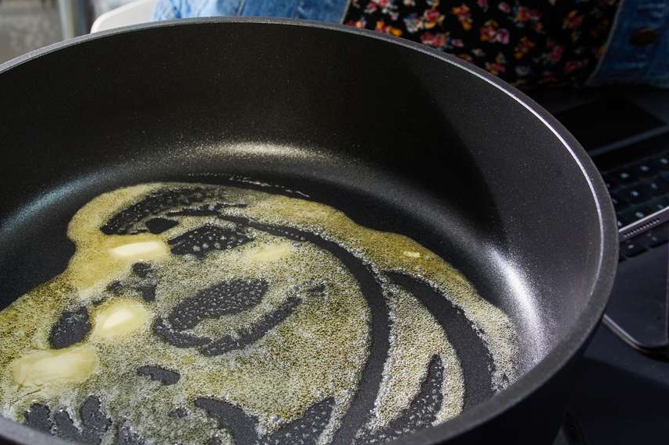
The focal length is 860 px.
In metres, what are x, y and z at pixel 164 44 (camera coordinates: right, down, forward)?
(-0.13, -0.13, 0.63)

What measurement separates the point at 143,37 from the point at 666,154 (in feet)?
1.46

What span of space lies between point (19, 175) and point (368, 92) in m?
0.27

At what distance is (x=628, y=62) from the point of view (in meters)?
0.86

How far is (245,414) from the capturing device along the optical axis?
47 cm

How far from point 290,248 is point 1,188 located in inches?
8.4

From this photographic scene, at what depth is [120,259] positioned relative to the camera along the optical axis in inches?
22.8

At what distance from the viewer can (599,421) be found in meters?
0.54

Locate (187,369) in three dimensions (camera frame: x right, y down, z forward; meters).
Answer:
(-0.09, 0.09, 0.50)

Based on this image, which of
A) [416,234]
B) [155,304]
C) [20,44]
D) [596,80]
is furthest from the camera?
[20,44]

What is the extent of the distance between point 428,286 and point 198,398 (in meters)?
0.18

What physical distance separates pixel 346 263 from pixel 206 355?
5.1 inches

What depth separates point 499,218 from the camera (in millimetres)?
618

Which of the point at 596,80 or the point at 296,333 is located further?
the point at 596,80

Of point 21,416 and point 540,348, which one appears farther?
point 540,348

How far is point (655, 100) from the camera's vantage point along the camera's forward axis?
847 millimetres

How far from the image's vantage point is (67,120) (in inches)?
24.8

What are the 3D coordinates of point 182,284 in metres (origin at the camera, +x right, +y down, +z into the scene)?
(-0.10, 0.04, 0.56)

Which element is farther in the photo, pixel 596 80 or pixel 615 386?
pixel 596 80

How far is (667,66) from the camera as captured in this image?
2.81 feet

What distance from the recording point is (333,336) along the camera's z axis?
0.53 meters

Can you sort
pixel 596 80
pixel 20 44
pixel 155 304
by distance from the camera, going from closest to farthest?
pixel 155 304 → pixel 596 80 → pixel 20 44

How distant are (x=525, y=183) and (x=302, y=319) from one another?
172 millimetres
